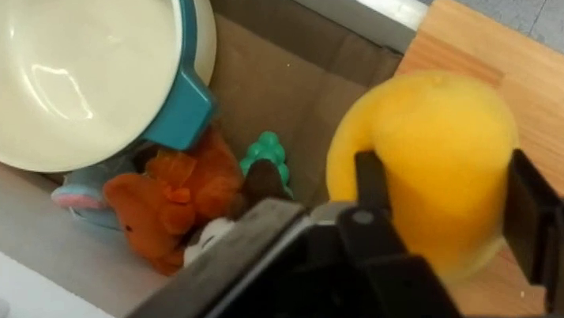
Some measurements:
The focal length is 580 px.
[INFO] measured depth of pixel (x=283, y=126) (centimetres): 30.8
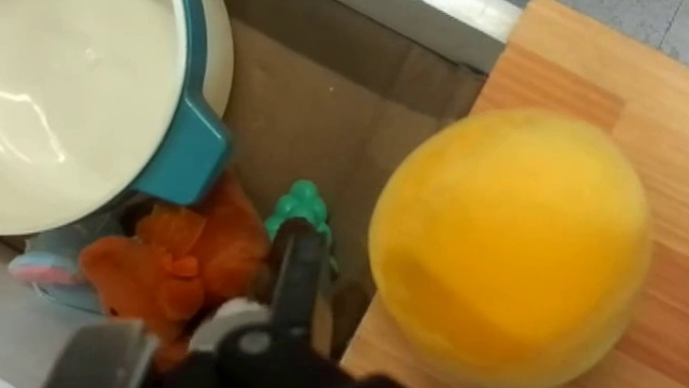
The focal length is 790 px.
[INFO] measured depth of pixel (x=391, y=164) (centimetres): 30.3
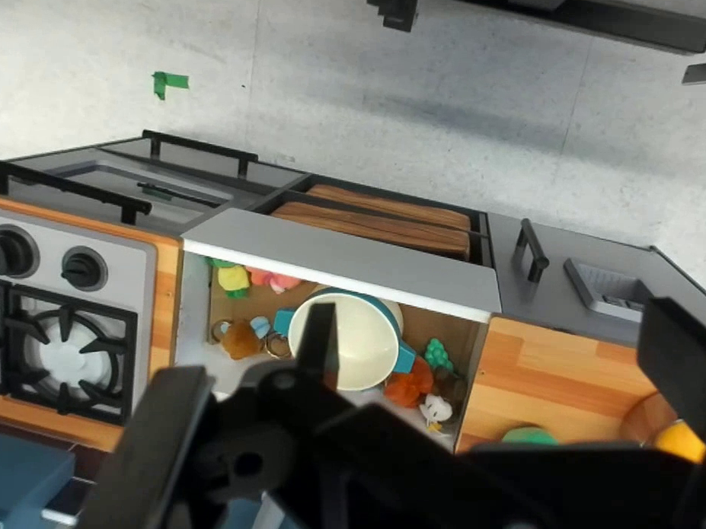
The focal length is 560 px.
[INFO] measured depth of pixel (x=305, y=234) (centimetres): 71.4
